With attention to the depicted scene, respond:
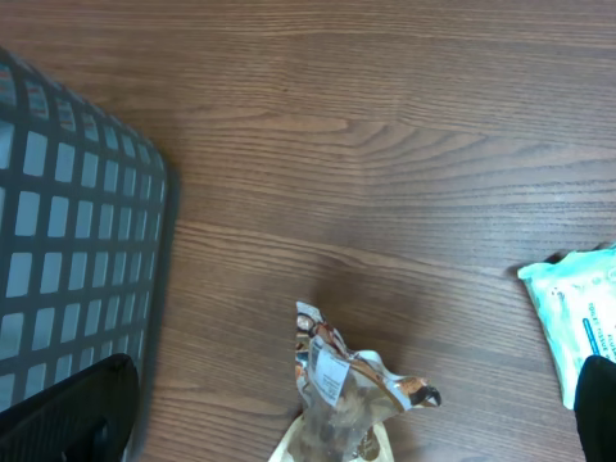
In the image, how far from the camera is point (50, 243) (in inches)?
10.84

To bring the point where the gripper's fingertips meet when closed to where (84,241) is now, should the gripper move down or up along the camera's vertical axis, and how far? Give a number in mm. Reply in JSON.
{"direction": "up", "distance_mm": 27}

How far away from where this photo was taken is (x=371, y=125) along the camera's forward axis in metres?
0.395

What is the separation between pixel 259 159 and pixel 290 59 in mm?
105

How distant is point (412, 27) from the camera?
39.0cm

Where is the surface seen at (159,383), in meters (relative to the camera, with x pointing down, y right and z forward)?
(0.156, -0.150, 0.442)

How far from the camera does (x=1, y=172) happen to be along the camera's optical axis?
23.7 cm

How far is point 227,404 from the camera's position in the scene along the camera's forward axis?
1.377 feet

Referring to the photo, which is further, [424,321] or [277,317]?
[277,317]

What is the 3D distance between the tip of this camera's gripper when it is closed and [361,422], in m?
0.236

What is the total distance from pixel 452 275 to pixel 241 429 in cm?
25.3

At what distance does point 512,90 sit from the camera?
1.181 feet

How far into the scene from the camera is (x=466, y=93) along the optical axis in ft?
1.219

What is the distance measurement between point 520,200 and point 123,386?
1.158 feet

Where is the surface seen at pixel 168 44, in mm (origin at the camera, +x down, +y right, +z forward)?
(-200, -148, 462)

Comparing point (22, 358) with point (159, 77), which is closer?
point (22, 358)

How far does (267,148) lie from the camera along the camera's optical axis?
1.387ft

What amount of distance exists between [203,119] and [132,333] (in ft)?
0.718

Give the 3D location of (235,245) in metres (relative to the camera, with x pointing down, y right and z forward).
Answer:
(0.015, -0.071, 0.426)

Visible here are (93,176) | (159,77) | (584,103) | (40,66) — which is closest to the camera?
(93,176)

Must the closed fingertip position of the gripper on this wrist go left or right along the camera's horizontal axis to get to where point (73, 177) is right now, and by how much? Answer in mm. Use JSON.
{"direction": "left", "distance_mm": 160}

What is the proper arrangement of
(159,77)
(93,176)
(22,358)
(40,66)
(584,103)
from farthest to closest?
(40,66)
(159,77)
(584,103)
(93,176)
(22,358)

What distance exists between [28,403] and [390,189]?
34.4 centimetres

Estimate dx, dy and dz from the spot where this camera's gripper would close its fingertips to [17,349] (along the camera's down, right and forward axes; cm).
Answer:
(3.6, -18.0, 16.9)

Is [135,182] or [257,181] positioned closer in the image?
[135,182]

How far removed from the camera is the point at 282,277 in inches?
16.16

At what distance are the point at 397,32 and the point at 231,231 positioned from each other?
253 millimetres
